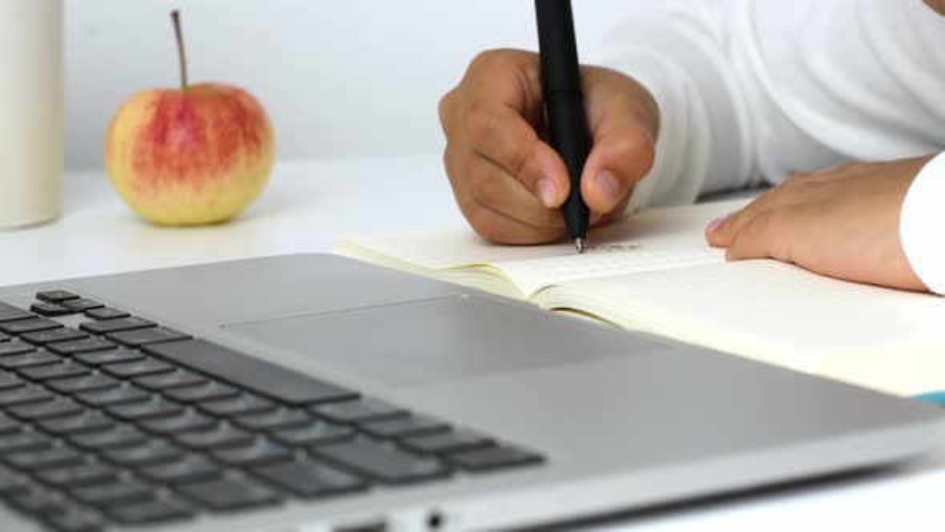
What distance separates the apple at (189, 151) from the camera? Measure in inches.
41.6
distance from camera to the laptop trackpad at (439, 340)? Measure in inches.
26.8
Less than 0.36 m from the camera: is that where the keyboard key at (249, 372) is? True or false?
False
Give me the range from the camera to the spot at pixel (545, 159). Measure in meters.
0.883
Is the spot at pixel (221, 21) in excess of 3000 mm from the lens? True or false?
False
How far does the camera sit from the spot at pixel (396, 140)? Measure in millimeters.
1341
